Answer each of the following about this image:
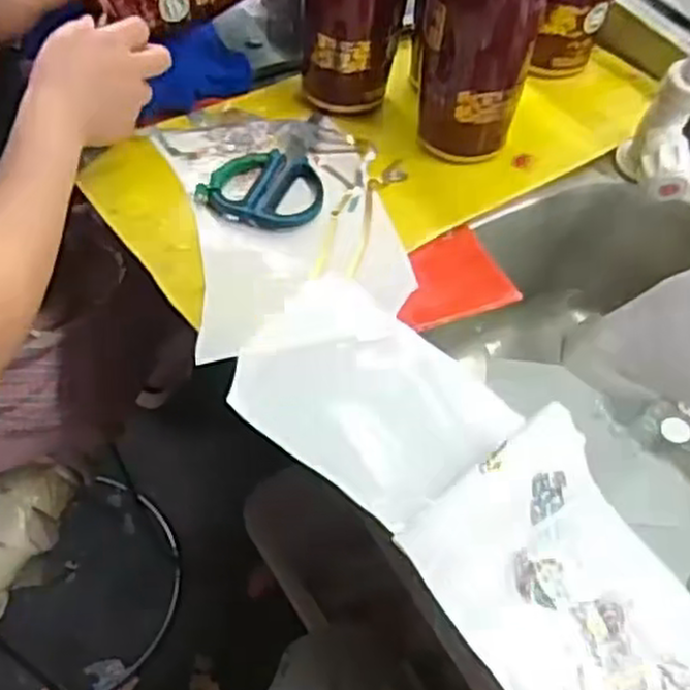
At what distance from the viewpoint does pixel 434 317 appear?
588 millimetres

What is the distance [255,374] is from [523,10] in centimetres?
33.1

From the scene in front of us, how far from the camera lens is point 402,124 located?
71.2cm

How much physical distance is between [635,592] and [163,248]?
0.403m

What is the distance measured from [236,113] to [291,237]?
0.543ft

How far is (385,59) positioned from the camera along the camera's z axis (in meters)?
0.707

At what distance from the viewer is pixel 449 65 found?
2.121 ft

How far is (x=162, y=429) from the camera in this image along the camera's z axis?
4.222 feet

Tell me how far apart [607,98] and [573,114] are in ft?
0.137

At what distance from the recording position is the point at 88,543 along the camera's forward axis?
1204mm

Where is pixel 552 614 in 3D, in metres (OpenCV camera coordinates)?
(0.120, 0.158, 0.443)

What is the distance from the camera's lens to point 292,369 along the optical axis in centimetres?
54.5

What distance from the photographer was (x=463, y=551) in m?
0.452

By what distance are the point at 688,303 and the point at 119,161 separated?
481 mm

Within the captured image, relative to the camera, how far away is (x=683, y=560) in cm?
64.9

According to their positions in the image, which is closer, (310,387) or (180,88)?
(310,387)

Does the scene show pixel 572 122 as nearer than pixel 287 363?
No

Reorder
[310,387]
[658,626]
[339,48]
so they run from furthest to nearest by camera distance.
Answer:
[339,48] → [310,387] → [658,626]

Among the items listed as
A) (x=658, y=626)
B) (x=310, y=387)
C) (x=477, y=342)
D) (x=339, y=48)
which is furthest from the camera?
(x=477, y=342)

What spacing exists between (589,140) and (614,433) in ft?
0.837

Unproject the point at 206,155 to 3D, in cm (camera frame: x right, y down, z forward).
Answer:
(-11.8, -15.3, 67.3)

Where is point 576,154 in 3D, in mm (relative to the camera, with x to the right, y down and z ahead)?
(195, -156, 703)
